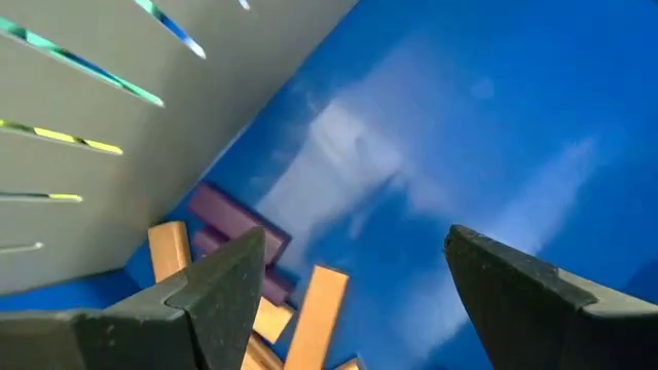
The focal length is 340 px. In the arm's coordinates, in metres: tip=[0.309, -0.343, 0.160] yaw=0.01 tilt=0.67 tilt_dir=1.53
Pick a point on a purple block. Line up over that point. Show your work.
Purple block: pixel (278, 288)
Going straight down, the gripper lands at: (336, 268)
Offset right in the picture ≈ -0.040 m
Offset up in the picture ≈ -0.014 m
Picture right, in the arm's axes = (cos(yaw), sin(yaw)) = (cos(0.01), sin(0.01)) = (1.000, 0.010)
Picture up, in the arm's axes = (-sin(yaw), cos(yaw)) = (-0.010, 1.000)
Move = offset right * picture right + offset up * picture up = -0.040 * (1.000, 0.010) + (-0.014) * (-0.010, 1.000) = (-0.040, -0.014) m
Goal = tip + move = (0.309, -0.343) + (-0.040, -0.014) = (0.269, -0.357) m
Length of the move = sqrt((-0.040)^2 + (-0.014)^2) = 0.042 m
Lined up already (within 0.02 m)? 0.042 >= 0.02, so no
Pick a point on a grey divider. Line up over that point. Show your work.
Grey divider: pixel (216, 90)
Going straight down, the gripper lands at: (336, 268)
Offset right in the picture ≈ -0.074 m
Offset up in the picture ≈ 0.094 m
Picture right, in the arm's axes = (cos(yaw), sin(yaw)) = (cos(0.01), sin(0.01)) = (1.000, 0.010)
Picture up, in the arm's axes = (-sin(yaw), cos(yaw)) = (-0.010, 1.000)
Move = offset right * picture right + offset up * picture up = -0.074 * (1.000, 0.010) + 0.094 * (-0.010, 1.000) = (-0.075, 0.093) m
Goal = tip + move = (0.309, -0.343) + (-0.075, 0.093) = (0.234, -0.250) m
Length of the move = sqrt((-0.075)^2 + 0.093^2) = 0.119 m
Lined up already (within 0.02 m)? 0.119 >= 0.02, so no
